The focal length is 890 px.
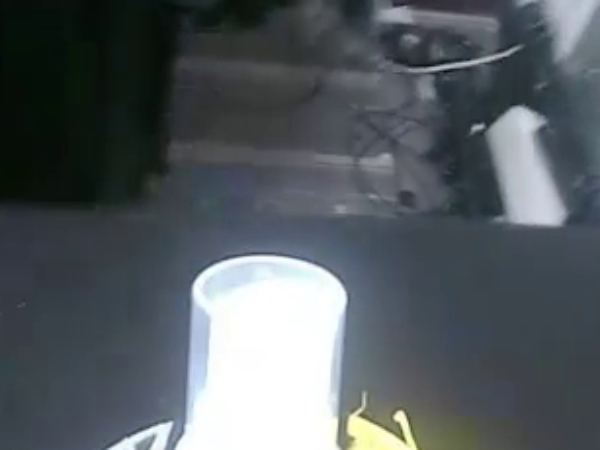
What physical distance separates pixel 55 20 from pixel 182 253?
0.340m

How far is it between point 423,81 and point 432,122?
126 mm

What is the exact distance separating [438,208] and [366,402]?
1269mm

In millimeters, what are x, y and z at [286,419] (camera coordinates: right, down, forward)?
(-2, 25, 112)

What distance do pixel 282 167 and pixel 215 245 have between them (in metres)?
1.209

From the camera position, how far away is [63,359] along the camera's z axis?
0.460 m

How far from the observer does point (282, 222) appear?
53.9cm

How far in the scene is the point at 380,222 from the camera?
1.794 feet

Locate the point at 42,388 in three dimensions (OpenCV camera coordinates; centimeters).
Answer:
(-13.1, 8.3, 44.7)

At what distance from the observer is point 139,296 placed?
1.618 feet

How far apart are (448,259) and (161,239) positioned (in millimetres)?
172

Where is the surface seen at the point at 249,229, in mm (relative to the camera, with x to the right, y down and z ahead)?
(-31, 3, 534)

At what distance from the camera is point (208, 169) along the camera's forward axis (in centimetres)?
170.1

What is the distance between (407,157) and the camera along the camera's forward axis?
5.866 feet

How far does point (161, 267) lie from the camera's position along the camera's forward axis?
509 millimetres

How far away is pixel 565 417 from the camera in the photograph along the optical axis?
1.543 ft

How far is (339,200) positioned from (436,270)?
116.9cm

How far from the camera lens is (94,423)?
43.7 cm
